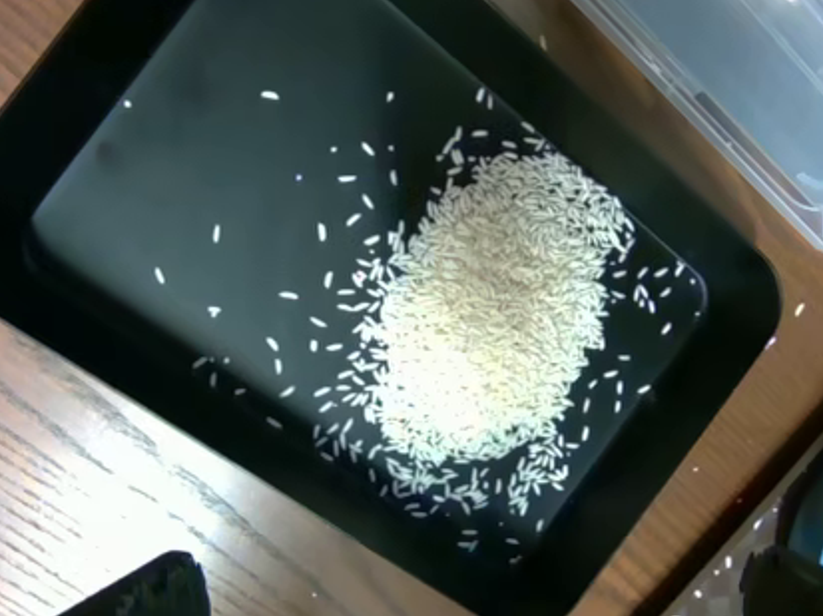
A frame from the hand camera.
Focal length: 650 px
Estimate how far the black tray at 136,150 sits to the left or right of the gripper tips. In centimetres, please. Left: 12.7 cm.
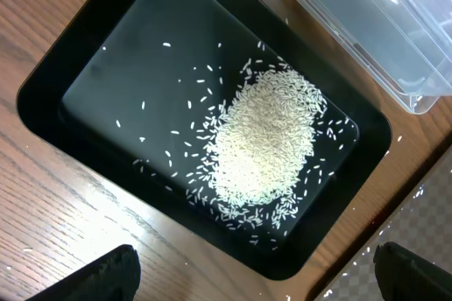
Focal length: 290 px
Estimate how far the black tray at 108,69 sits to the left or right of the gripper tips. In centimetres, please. Left: 12.8 cm.
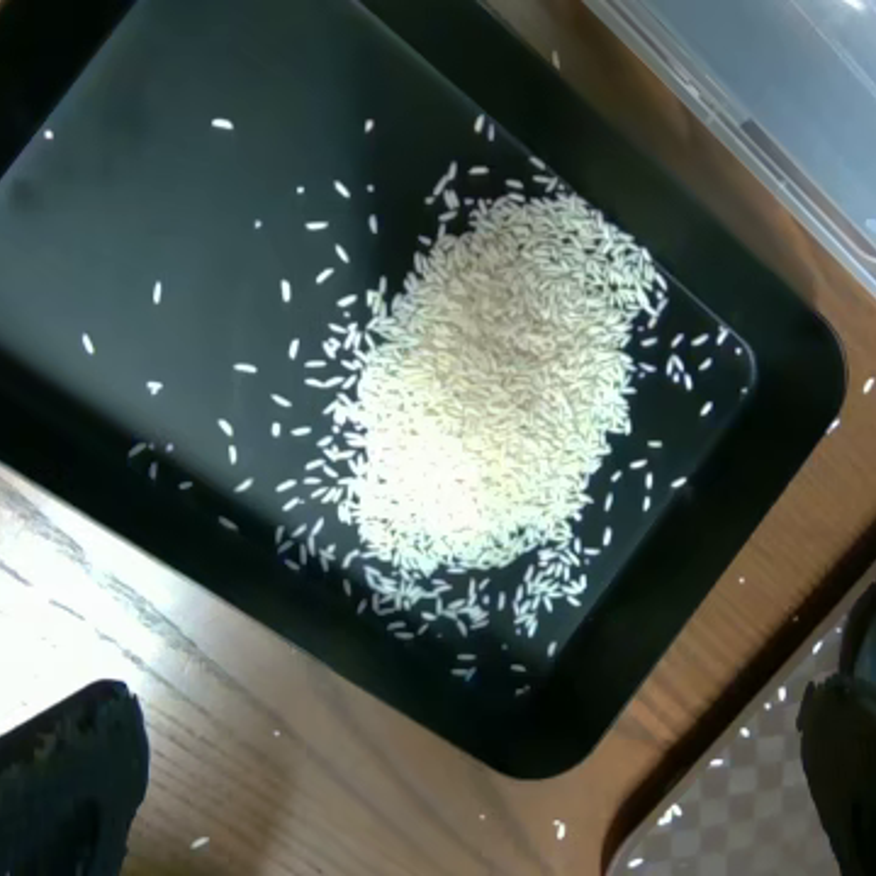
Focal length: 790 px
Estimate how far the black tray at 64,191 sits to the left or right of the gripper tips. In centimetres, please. Left: 12.6 cm.
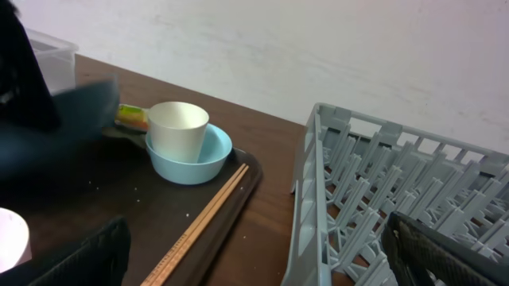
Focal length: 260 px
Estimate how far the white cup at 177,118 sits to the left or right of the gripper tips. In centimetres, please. Left: 10.2 cm.
